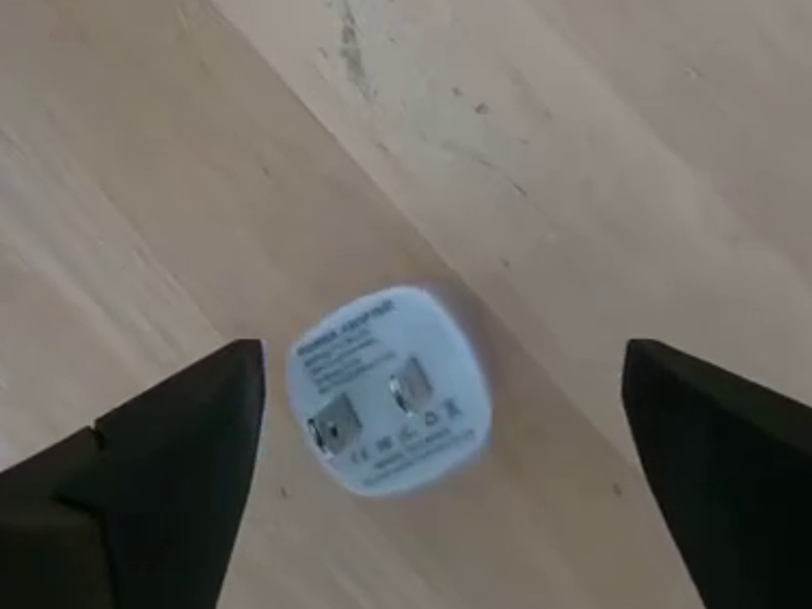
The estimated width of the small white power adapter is 3 centimetres.
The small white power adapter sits 11 centimetres from the camera.
